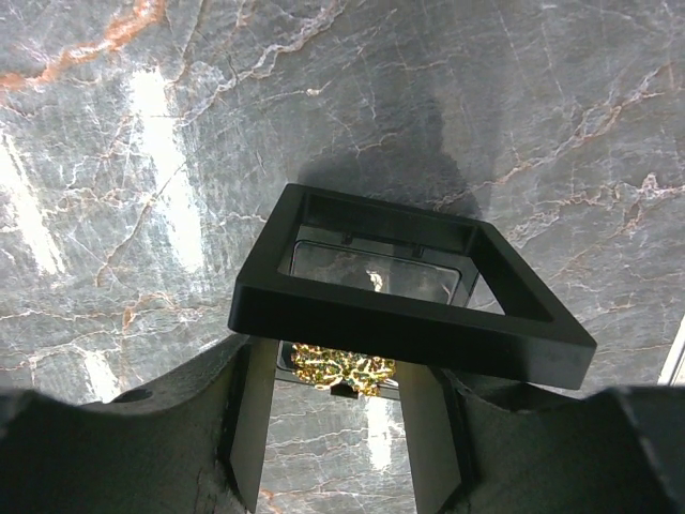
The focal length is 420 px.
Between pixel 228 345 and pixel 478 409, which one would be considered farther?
pixel 228 345

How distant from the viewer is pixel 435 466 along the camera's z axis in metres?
0.087

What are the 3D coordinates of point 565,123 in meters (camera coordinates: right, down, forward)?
(0.069, -0.041, 0.127)

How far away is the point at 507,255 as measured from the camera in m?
0.113

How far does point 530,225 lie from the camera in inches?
5.61

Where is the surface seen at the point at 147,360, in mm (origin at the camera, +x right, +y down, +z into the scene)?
(-83, 44, 178)

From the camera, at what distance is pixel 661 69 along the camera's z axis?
0.392 feet

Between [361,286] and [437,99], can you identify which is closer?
[437,99]

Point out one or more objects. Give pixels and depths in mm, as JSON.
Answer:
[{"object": "black frame box", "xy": [407, 322], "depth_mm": 78}, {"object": "marble table", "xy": [162, 161], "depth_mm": 137}, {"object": "brooch", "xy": [340, 369], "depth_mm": 148}]

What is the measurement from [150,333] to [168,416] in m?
0.129

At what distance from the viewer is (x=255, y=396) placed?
10.7 centimetres

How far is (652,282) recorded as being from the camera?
0.151 meters

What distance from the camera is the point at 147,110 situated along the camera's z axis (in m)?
0.130

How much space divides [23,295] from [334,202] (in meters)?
0.132

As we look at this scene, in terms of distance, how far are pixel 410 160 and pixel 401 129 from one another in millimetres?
10

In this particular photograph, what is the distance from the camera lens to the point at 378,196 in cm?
14.0

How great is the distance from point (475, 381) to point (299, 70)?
9.8cm
